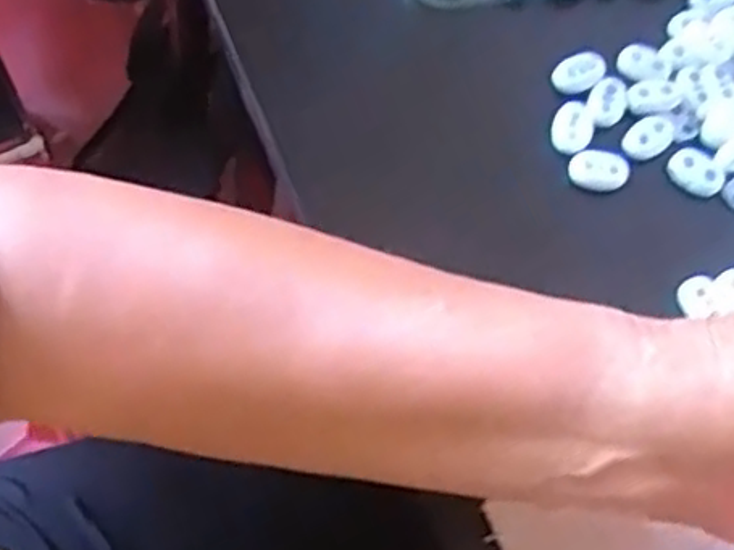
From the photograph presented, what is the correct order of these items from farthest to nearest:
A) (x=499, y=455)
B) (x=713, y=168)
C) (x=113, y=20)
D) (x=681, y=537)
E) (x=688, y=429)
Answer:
(x=113, y=20), (x=713, y=168), (x=681, y=537), (x=499, y=455), (x=688, y=429)

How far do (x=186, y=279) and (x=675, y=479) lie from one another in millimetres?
145

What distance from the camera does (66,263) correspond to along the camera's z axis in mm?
274

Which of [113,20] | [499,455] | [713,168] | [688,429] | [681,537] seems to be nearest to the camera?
[688,429]

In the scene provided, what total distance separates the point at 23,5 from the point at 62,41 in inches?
2.78

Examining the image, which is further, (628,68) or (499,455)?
(628,68)

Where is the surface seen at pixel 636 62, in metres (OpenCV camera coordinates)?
(0.116, -0.092, 0.400)

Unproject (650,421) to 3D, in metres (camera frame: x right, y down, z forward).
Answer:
(0.070, 0.036, 0.230)

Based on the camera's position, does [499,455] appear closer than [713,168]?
Yes

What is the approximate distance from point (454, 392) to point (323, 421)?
1.80 inches

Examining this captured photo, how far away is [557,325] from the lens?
0.812 ft

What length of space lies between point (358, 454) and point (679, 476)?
93mm

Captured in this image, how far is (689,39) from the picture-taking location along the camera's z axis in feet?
1.33

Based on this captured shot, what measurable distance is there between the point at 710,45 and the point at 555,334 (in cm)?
21.6

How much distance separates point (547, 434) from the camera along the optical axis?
24.1 cm

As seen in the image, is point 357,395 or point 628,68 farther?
point 628,68

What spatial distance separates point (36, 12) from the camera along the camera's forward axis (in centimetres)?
112.8

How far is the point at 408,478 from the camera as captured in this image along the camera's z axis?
27.5 cm

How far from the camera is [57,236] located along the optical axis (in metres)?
0.28

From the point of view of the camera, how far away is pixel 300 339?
10.09 inches

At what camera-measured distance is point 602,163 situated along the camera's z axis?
14.71 inches

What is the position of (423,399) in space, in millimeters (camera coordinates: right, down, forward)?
(15, 34, 249)
